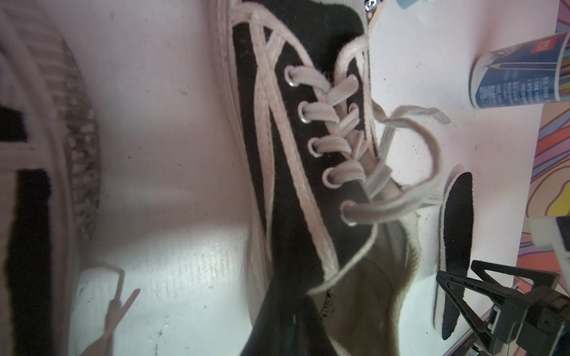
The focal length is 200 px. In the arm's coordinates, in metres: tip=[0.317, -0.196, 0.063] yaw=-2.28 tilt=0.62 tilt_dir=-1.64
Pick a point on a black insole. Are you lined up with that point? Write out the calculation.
Black insole: at (456, 231)
Going straight down, the gripper lands at: (250, 246)
Error right in the picture ≈ 0.304 m
Error up in the picture ≈ -0.047 m (as if seen from straight overhead; perspective puts the point's pixel above the landing spot)
Picture right, in the arm's axes = (cos(yaw), sin(yaw)) = (cos(-2.28), sin(-2.28)) = (-0.651, -0.759)
Picture up, in the arm's axes = (-sin(yaw), cos(yaw)) = (0.759, -0.651)
Move = error right · picture right + error up · picture up = 0.304 · (-0.651, -0.759) + (-0.047) · (0.759, -0.651) = (-0.234, -0.200) m
New position = tip + move = (0.317, -0.196) + (-0.234, -0.200) = (0.083, -0.396) m
Length of the move = √((-0.234)² + (-0.200)²) = 0.308 m
Lined up (within 0.02 m)? 0.308 ≥ 0.02, so no
